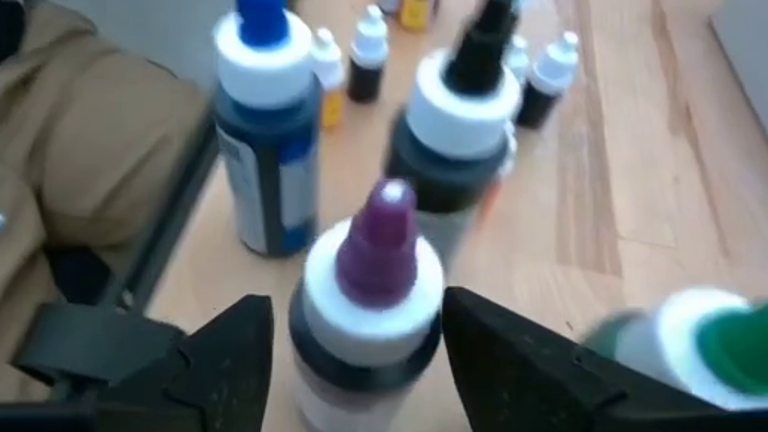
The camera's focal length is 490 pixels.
Q1. How should I move — left/right, up/down — so the gripper aims at the black-tipped bottle at pixel (460,109) in centimeters?
A1. 2.6 cm right, then 4.0 cm up

Q2. Relative to the gripper, is the blue-tipped bottle at pixel (264,116) on the left?
A2. yep

Q3. How far above or below the gripper's pointing line is the blue-tipped bottle at pixel (264,116) in the wrist camera image in centimeters?
A3. 3.5 cm up

Q4. What advance is still needed to bring the fingertips level with the black-tipped bottle at pixel (460,109) in centimeters?
A4. 2.7 cm

